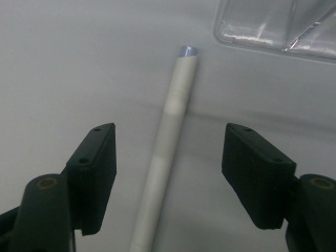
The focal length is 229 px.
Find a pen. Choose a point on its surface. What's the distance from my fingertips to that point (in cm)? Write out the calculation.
Where the fingertips would meet: pixel (163, 139), depth ≈ 11.2 cm
Pen: pixel (170, 130), depth ≈ 13.8 cm
Forward = object depth - fingertip depth = 13.8 - 11.2 = 2.6 cm
Right of the fingertips ≈ 0.6 cm
Down from the fingertips ≈ -0.4 cm
Total distance = √(forward² + right² + down²) = √(2.6² + 0.6² + (-0.4)²) = 2.7 cm
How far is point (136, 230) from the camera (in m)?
0.14
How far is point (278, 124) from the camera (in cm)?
13.2
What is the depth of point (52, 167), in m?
0.15
